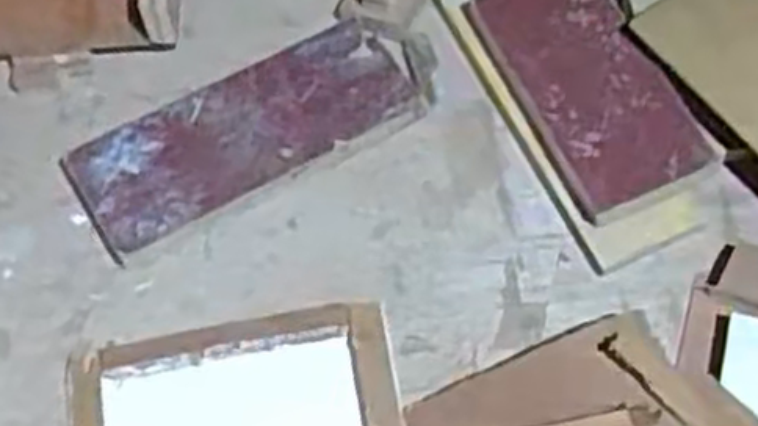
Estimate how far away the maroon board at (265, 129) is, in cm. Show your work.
Edges: (85, 214), (397, 60)
Actual size ≈ 23.0 cm
Size in pixels = √((397 − 85)² + (214 − 60)²) = 348 px
Focal length ≈ 1110 px
Distance from the camera = focal length × actual size ÷ size in pixels = 1110 × 23.0 ÷ 348 = 73.4 cm
